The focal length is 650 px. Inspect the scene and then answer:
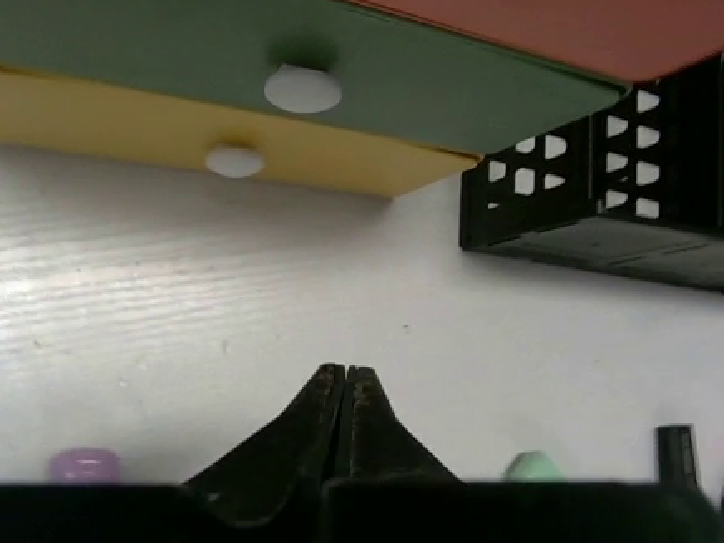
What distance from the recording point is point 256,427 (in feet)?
0.92

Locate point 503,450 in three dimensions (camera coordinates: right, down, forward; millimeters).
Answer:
(75, 94, 337)

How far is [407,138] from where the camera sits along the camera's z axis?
0.778 ft

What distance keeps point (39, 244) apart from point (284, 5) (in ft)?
0.51

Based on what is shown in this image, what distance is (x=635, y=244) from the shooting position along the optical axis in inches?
12.20

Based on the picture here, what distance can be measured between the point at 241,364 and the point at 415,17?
0.17 metres

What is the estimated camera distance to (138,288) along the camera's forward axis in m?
0.27

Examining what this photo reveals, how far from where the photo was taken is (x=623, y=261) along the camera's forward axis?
348 millimetres

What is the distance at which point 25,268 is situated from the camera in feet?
0.82

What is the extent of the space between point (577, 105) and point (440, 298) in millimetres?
147

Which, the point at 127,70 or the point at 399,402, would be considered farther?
the point at 399,402

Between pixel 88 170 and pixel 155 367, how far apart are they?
84mm

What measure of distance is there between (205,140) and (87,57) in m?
0.07

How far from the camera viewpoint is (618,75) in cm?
18.5

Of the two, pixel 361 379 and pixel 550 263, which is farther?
pixel 550 263

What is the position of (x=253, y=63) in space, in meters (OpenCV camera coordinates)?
(-0.030, -0.056, 0.180)

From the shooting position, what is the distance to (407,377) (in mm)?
317

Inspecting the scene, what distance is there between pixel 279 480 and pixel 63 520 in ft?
0.16

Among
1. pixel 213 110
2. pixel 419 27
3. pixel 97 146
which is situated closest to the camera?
pixel 419 27

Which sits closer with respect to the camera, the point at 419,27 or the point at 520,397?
the point at 419,27

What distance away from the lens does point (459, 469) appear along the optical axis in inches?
12.73

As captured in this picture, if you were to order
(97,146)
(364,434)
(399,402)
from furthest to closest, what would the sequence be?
(399,402), (97,146), (364,434)

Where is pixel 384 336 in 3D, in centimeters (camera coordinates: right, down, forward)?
(1.1, 3.1, 31.4)
